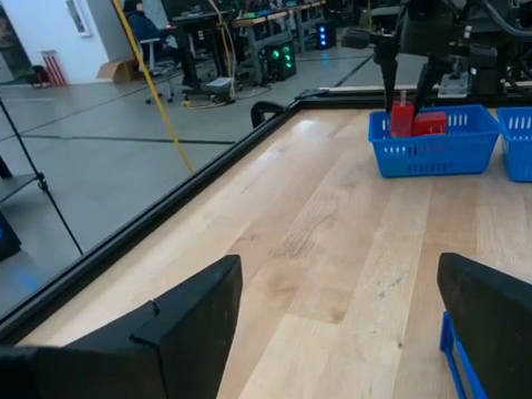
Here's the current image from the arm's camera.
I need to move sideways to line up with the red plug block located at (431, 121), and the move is 15.2 centimetres to the right.
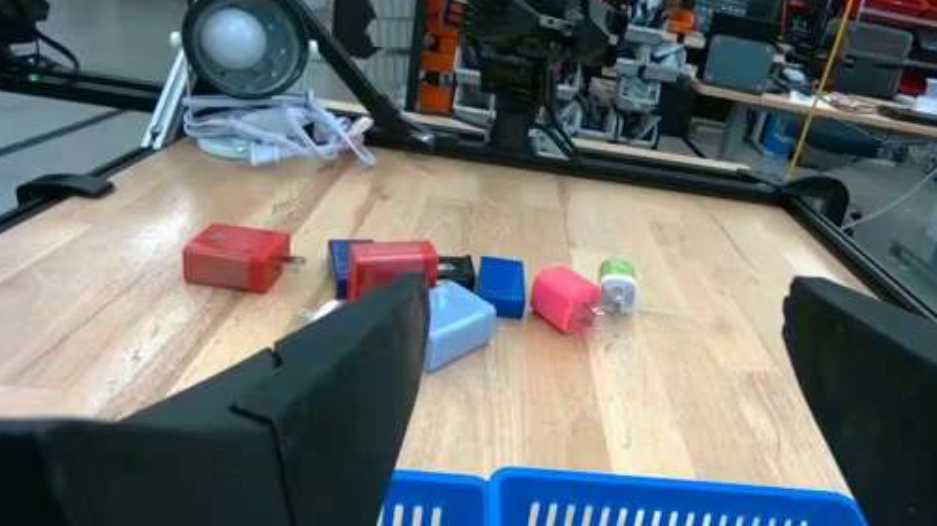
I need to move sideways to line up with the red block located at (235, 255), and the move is 21.9 centimetres to the left.
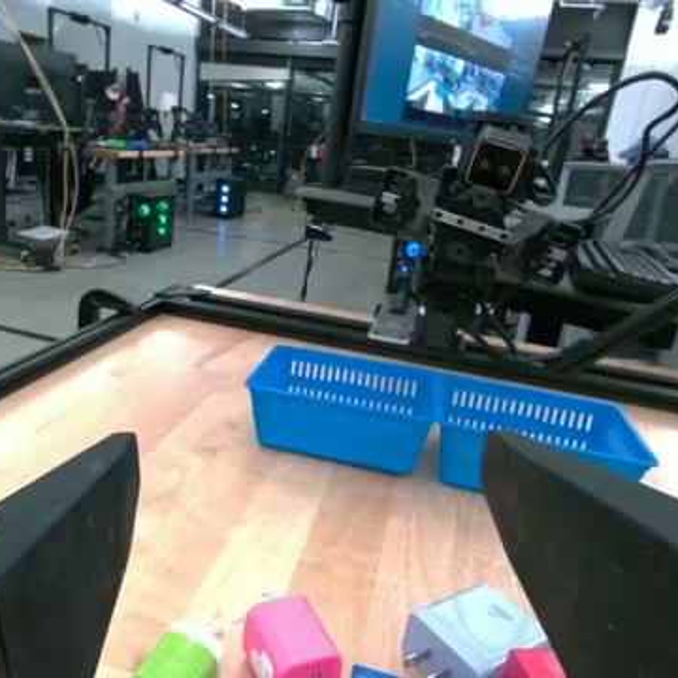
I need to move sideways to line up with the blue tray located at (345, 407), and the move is 6.0 centimetres to the right.
